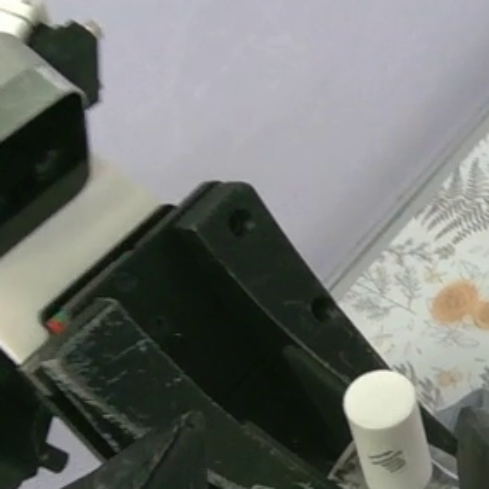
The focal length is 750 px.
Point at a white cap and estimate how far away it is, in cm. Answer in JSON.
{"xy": [379, 401], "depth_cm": 15.8}
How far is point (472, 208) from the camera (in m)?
0.713
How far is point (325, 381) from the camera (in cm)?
20.0
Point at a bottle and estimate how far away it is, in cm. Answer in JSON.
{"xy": [394, 474], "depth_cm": 16.8}
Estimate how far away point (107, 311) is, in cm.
17.6
